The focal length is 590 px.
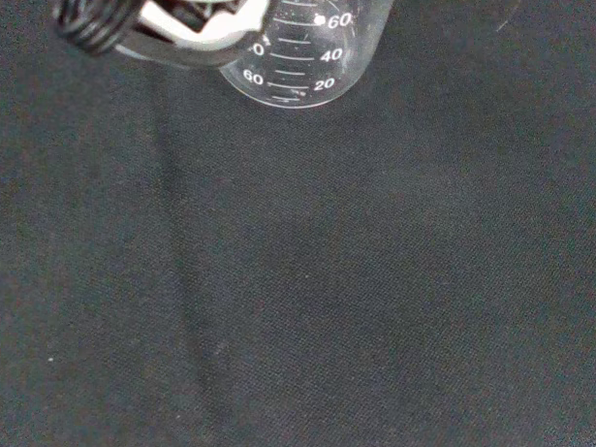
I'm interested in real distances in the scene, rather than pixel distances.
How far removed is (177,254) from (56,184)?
3.8cm

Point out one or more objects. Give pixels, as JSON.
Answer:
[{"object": "clear glass beaker", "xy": [315, 49]}]

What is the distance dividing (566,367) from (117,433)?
4.81 inches

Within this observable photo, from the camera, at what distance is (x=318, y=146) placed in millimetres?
183

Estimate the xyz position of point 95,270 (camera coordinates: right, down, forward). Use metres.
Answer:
(-0.053, 0.012, 0.156)

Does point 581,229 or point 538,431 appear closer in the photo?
point 538,431

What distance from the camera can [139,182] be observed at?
0.17 m

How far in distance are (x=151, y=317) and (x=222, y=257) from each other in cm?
2.5

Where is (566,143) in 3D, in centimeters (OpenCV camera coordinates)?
(9.0, -2.7, 20.1)

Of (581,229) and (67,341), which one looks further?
(581,229)

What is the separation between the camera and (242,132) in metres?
0.18

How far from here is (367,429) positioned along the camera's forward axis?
0.15 metres

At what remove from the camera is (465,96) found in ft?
0.66

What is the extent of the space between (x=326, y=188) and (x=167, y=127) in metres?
0.05

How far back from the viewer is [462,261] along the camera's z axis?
17.7cm

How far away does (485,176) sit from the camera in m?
0.19

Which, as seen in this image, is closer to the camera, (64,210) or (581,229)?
(64,210)

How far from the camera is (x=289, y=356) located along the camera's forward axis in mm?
156
